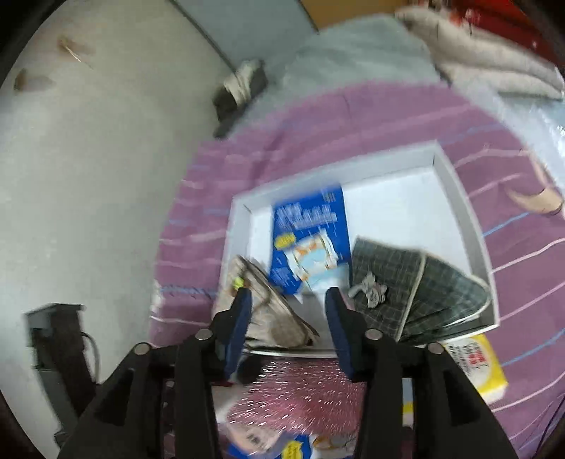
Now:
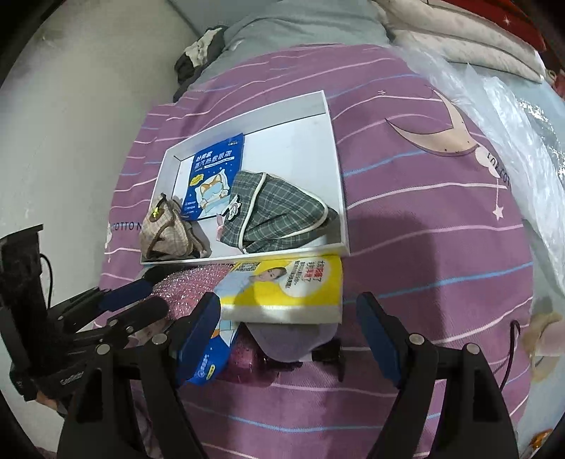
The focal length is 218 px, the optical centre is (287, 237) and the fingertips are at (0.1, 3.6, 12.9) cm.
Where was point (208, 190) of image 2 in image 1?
[306, 257]
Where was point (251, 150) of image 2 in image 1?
[355, 207]
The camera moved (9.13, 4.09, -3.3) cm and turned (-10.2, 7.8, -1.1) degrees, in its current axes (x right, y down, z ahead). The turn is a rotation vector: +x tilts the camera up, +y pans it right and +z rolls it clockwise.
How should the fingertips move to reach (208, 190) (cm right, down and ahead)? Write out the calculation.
In image 1: (306, 257)
Lens distortion: too large to triangulate
Depth ≈ 27.5 cm
Right of the camera ≈ -10.6 cm
Down from the camera ≈ -6.2 cm
From the fingertips = (right, down, depth) - fingertips = (-10.6, -6.2, 27.5) - (0.1, 3.6, 12.9) = (-10.7, -9.8, 14.6) cm
If I closed now, would that point be between the fingertips? no
